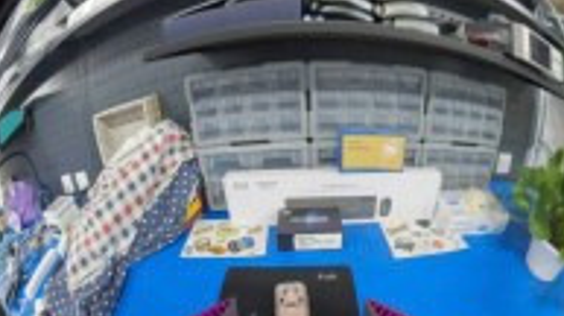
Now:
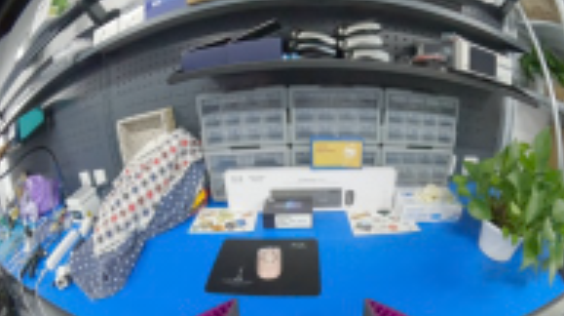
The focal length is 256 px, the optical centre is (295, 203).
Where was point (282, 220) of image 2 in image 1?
[303, 241]
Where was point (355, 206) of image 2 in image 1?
[390, 216]
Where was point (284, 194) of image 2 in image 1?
[304, 204]
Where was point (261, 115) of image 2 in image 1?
[271, 100]
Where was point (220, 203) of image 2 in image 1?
[219, 213]
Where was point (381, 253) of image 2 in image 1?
[431, 282]
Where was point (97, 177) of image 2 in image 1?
[79, 180]
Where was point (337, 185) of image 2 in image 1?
[371, 192]
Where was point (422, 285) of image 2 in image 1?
out of view
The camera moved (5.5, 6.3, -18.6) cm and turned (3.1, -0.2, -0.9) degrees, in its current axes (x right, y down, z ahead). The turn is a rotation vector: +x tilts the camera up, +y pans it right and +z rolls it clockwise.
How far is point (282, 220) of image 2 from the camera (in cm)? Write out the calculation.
In image 1: (303, 241)
Lens distortion: small
Without the rotation = (303, 241) rotated by (-3.1, 0.2, 0.9) degrees = (303, 255)
Disparity in y = 255 - 220 = 35 px
Pixels from centre = 255 - 203 = 52 px
Depth = (focal length * move down - pixels from centre * move ahead) / disparity = (256 * 6.3 - 52 * (-18.6)) / 35 = (1612.8 - (-967.2)) / 35 = 2580 / 35 = 73.7 cm
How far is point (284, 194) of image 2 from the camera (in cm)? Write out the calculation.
In image 1: (304, 204)
Lens distortion: small
Without the rotation = (304, 204) rotated by (-3.1, 0.2, 0.9) degrees = (305, 218)
Disparity in y = 218 - 194 = 24 px
Pixels from centre = 218 - 203 = 15 px
Depth = (focal length * move down - pixels from centre * move ahead) / disparity = (256 * 6.3 - 15 * (-18.6)) / 24 = (1612.8 - (-279)) / 24 = 1891.8 / 24 = 78.8 cm
